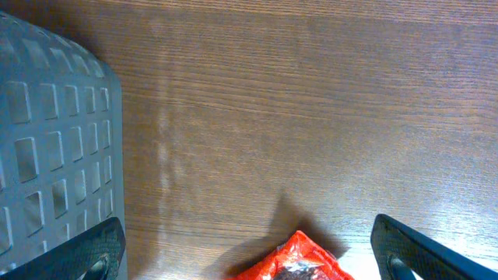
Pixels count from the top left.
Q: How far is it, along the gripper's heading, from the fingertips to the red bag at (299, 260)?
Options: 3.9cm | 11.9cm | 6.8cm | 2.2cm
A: 11.9cm
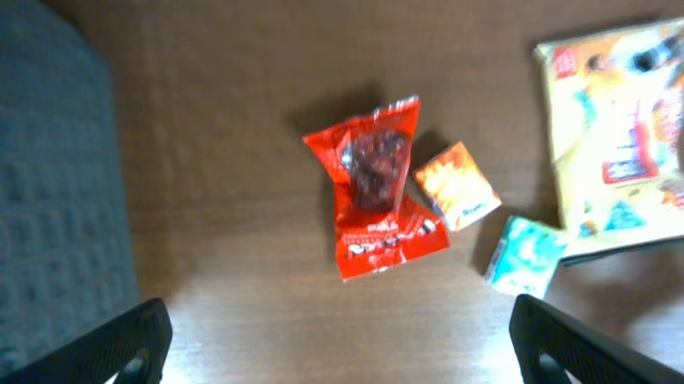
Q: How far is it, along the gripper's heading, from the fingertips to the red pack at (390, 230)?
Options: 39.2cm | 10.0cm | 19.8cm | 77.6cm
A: 19.8cm
